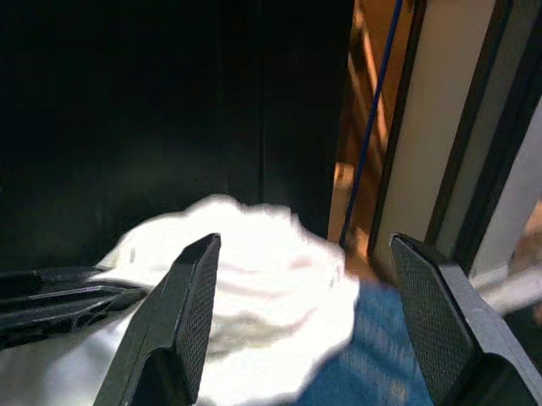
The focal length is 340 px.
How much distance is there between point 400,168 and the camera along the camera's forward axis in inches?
39.83

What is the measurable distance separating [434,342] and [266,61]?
268mm

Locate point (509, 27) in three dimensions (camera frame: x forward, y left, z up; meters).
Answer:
(0.729, -0.511, 0.368)

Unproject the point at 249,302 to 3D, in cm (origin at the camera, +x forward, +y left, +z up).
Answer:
(21.4, 1.3, -6.4)

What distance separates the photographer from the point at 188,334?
0.077m

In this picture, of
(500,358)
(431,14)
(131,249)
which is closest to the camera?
(500,358)

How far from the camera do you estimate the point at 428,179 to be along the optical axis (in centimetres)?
90.7

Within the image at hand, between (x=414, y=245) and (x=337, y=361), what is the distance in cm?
14.3

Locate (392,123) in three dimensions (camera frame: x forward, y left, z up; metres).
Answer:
(1.030, -0.368, 0.228)

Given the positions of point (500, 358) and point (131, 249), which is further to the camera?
point (131, 249)

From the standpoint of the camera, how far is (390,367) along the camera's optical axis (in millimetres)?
216

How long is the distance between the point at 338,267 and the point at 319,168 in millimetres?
141

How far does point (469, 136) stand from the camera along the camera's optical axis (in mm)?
816

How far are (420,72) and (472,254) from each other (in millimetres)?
515

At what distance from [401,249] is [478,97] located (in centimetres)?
83.7

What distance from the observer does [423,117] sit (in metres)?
0.909

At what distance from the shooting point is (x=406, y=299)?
0.101m

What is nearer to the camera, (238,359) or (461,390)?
(461,390)

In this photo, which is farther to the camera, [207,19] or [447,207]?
[447,207]

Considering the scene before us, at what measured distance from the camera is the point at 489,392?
0.068m

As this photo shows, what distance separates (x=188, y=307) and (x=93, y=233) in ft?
0.807

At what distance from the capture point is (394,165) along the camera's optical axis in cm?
104.0

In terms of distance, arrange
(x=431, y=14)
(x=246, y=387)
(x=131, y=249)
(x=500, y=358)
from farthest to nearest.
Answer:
1. (x=431, y=14)
2. (x=131, y=249)
3. (x=246, y=387)
4. (x=500, y=358)
